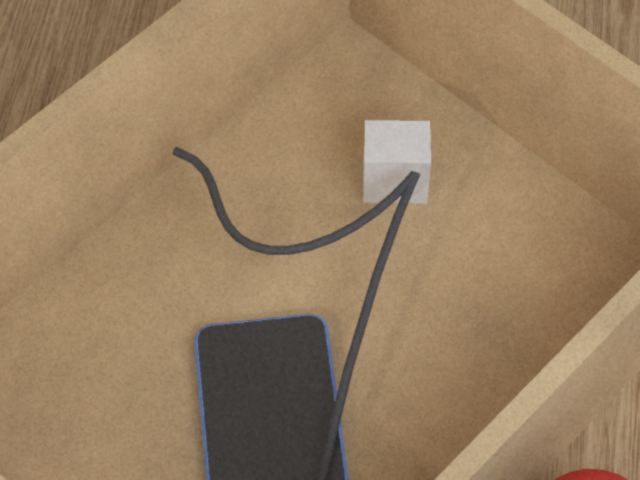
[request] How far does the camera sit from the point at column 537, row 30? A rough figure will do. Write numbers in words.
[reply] eight hundred eighty-two millimetres
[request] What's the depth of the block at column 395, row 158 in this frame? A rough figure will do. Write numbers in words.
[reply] nine hundred sixteen millimetres
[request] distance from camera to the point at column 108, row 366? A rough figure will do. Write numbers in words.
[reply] eight hundred ninety-five millimetres
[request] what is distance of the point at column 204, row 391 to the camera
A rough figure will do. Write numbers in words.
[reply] eight hundred seventy-eight millimetres
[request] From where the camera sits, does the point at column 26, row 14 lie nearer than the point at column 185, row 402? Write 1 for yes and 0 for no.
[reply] 0
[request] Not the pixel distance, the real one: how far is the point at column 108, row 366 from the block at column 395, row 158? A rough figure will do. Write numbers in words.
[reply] two hundred one millimetres
